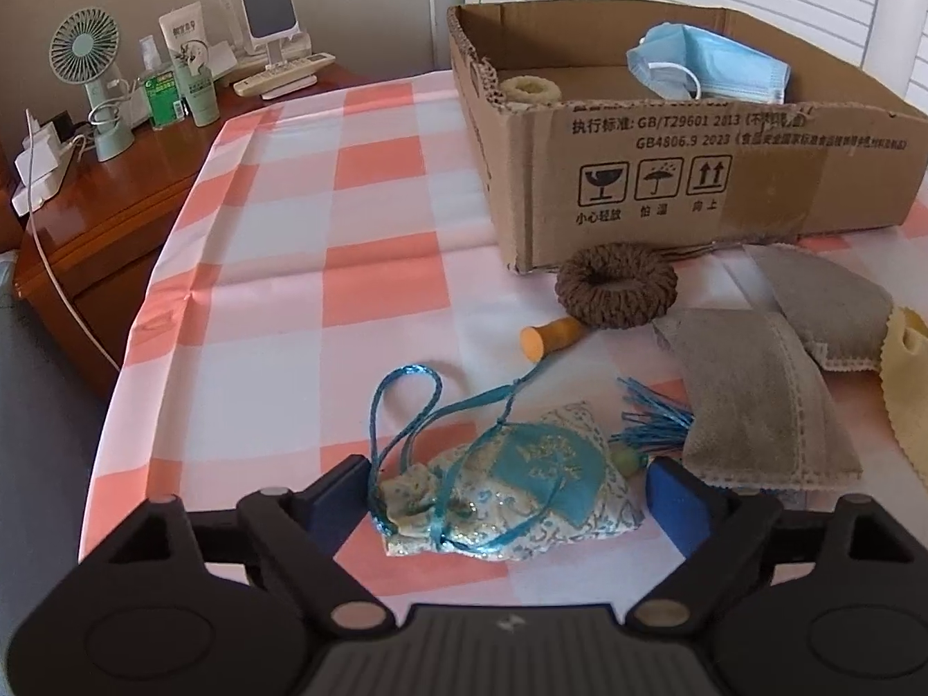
Between the wooden nightstand and the small orange stopper, the one lying at greater depth is the wooden nightstand.
Of the blue-and-white drawstring sachet and the brown scrunchie @ column 617, row 286, nearest the camera position is the blue-and-white drawstring sachet.
The distance of the blue face mask @ column 711, row 64 from the cardboard box @ column 690, row 168 is about 7.3 in.
Straight-line distance, the small orange stopper @ column 548, row 341 to the wooden nightstand @ column 136, row 182: 20.1 in.
Measured from the camera, the cardboard box is 7.6 in away.
The photo places the cream scrunchie @ column 531, row 88 at a depth of 12.4 in.
